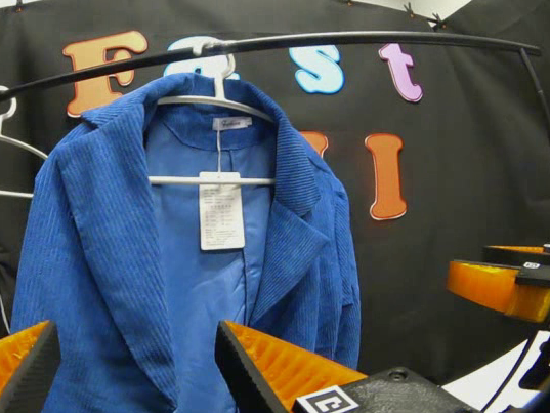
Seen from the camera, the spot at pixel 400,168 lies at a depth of 988 millimeters.
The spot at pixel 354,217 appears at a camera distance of 978 millimeters.
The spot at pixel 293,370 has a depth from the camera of 116 millimeters.
